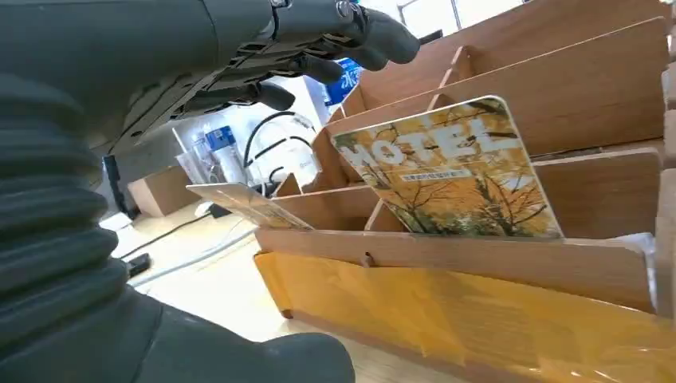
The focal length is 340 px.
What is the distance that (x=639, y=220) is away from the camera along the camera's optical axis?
0.342 feet

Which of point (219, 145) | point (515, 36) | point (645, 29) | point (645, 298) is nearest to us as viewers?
point (645, 298)

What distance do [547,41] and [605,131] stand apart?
0.218ft

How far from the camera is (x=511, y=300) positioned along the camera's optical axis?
110mm

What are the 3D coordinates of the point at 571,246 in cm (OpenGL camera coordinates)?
(5.9, -1.3, -9.0)

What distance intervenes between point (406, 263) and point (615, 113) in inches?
4.50

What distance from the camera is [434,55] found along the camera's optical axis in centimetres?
23.4

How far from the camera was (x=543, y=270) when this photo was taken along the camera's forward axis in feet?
0.323

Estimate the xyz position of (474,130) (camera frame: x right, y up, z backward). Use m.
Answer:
(0.029, 0.015, -0.078)

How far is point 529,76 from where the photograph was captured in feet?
0.530

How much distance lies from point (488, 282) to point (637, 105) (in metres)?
0.106

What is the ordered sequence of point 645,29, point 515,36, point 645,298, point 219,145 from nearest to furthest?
point 645,298 < point 645,29 < point 515,36 < point 219,145

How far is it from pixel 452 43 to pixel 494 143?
173 mm

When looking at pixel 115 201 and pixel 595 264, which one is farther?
pixel 115 201

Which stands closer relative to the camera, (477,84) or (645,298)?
(645,298)

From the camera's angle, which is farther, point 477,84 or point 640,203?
point 477,84

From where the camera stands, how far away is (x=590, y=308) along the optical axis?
0.094 metres

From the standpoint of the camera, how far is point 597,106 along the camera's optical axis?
0.498 ft

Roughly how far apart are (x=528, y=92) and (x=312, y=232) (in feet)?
0.412

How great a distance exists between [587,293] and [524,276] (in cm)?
1.6

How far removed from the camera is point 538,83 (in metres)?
0.161

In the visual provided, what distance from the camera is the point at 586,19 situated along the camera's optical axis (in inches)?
6.89

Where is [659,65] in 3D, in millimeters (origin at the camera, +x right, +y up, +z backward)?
(123, 52, -134)
